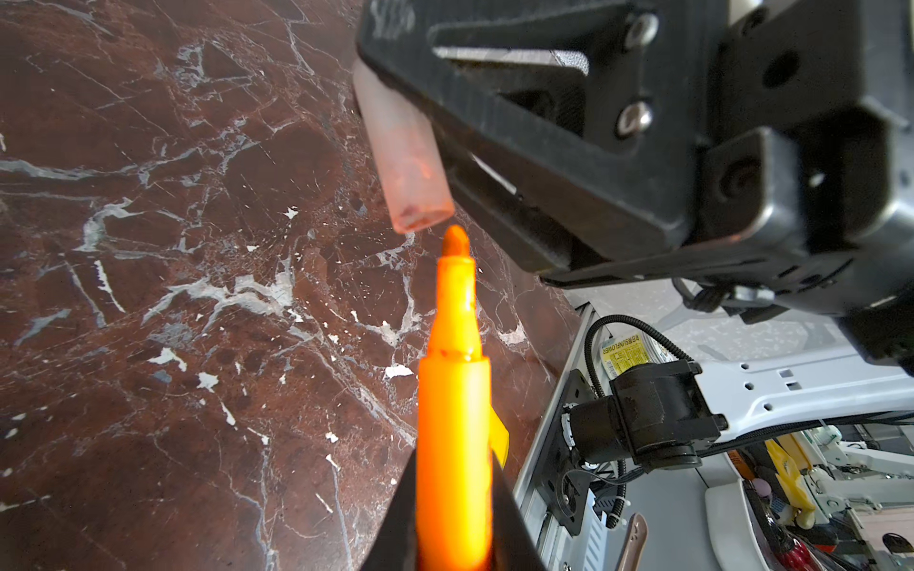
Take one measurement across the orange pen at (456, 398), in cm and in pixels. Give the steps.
Actual size ≈ 1.4 cm
Endpoints: (418, 397), (491, 399)
Size in pixels = sqrt((491 - 418)^2 + (399 - 397)^2) = 73 px
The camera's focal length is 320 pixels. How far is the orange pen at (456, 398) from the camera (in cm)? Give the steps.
Depth = focal length * actual size / size in pixels = 320 * 1.4 / 73 = 6.1 cm
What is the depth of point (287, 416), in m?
0.206
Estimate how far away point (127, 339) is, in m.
0.172
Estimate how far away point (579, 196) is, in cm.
7.1
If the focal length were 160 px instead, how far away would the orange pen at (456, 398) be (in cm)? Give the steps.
Depth = focal length * actual size / size in pixels = 160 * 1.4 / 73 = 3.1 cm
